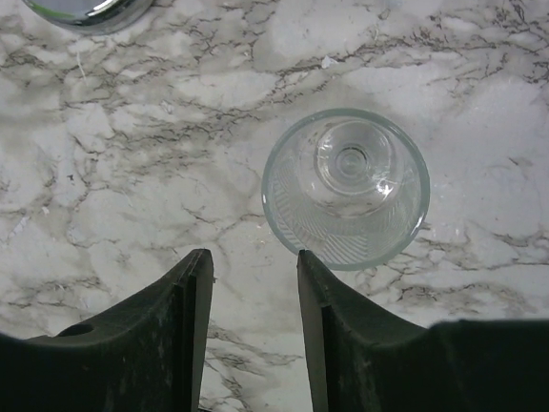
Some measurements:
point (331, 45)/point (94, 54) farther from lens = Point (94, 54).
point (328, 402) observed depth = 7 cm.
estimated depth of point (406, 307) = 28 cm.
